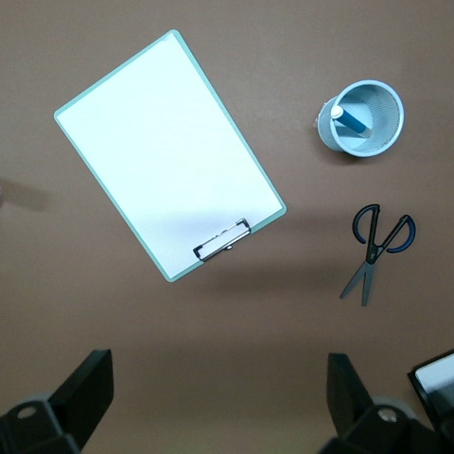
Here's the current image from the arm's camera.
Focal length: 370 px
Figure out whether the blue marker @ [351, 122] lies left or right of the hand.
Right.
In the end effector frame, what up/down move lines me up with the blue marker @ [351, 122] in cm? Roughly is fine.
Up by 16 cm.
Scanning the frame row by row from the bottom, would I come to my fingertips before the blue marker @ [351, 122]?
Yes.
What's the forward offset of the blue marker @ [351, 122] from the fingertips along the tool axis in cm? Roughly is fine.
About 32 cm.
